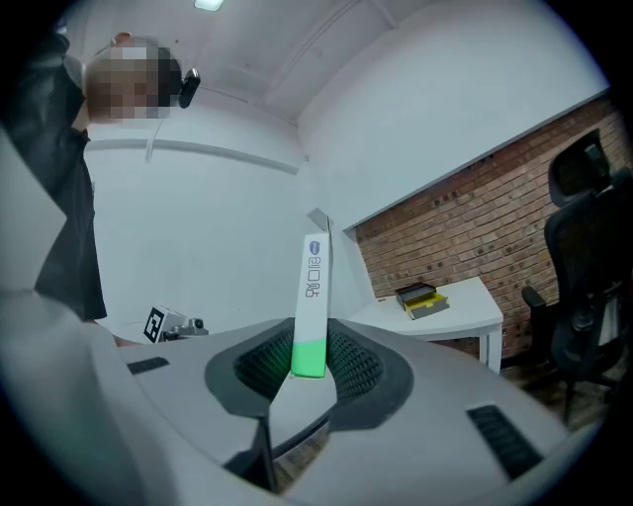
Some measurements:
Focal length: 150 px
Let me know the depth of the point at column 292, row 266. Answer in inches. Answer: ~40.9in.
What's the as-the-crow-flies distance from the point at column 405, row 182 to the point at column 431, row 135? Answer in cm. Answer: ~38.3cm.
